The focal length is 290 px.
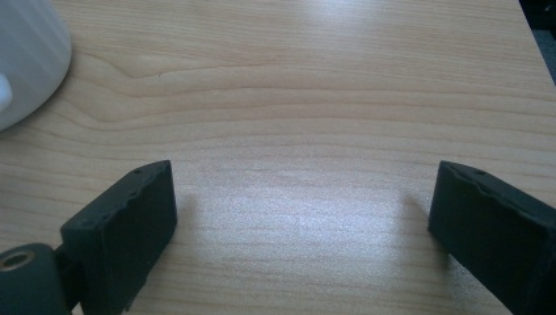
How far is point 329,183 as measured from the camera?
10.8cm

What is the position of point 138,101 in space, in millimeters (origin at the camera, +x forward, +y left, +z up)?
(125, 61, 24)

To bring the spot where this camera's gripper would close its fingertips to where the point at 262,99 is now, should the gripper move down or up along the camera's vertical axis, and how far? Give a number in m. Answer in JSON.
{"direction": "up", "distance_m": 0.032}

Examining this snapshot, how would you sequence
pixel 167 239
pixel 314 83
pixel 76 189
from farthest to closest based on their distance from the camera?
pixel 314 83
pixel 76 189
pixel 167 239

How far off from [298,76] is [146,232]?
9.3 centimetres

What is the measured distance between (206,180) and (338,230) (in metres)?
0.05

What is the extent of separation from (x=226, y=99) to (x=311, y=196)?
0.06 meters

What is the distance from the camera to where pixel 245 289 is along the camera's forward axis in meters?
0.09

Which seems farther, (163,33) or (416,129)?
(163,33)

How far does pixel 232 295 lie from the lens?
91 millimetres

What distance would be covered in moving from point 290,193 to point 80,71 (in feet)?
0.38

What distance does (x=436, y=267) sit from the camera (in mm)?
95

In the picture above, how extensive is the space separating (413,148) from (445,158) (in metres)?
0.01

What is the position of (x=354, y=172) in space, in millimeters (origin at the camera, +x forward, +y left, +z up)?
(110, -30, -6)

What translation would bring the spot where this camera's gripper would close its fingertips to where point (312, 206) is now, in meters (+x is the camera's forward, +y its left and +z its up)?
(-0.008, -0.004, -0.011)

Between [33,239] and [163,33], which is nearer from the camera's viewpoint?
[33,239]

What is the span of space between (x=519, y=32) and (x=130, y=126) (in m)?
0.20

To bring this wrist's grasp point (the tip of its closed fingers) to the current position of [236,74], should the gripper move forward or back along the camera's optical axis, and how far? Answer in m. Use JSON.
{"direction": "forward", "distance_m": 0.020}

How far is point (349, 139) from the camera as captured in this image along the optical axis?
0.12 m

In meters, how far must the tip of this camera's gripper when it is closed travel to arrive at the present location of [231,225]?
0.03

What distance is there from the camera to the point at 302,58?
0.14 meters

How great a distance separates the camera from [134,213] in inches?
2.57

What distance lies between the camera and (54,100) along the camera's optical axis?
0.12 meters

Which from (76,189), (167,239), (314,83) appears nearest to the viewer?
(167,239)

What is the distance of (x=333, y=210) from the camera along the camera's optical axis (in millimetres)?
103

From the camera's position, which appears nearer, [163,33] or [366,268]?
[366,268]

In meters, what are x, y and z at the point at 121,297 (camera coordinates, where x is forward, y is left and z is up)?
(0.061, 0.034, -0.030)
